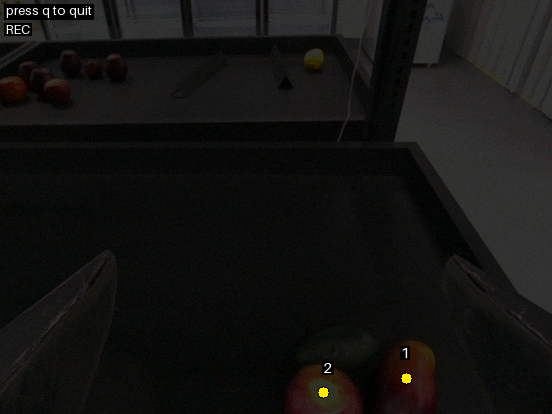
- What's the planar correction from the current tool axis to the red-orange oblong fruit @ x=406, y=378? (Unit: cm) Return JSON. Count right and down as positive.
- {"right_cm": 16.2, "down_cm": 32.7}
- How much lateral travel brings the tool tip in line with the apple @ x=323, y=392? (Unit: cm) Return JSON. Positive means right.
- {"right_cm": 7.1}
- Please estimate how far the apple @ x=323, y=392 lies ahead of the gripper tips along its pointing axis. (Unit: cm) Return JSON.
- {"value_cm": 16.5}
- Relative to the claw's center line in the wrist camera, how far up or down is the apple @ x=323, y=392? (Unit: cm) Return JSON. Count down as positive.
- {"down_cm": 32.2}
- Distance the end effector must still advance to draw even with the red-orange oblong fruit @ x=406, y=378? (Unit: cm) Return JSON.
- {"value_cm": 18.4}
